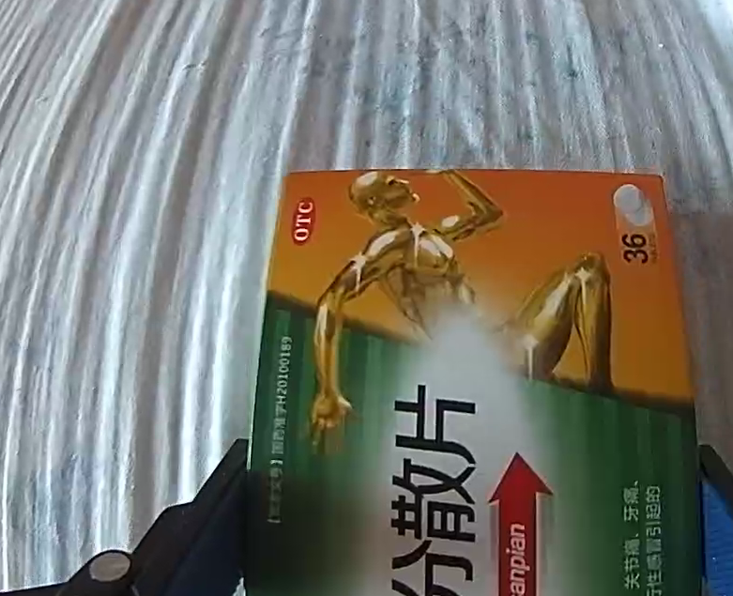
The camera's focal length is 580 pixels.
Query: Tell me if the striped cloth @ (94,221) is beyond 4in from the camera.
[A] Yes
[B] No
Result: [A]
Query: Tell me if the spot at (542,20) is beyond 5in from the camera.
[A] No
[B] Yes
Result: [B]
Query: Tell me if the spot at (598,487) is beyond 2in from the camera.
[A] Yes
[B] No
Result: [A]
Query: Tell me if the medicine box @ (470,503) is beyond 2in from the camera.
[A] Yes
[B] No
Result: [A]
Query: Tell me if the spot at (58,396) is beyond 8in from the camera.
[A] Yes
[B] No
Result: [B]
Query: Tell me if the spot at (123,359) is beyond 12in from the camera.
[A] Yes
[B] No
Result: [B]
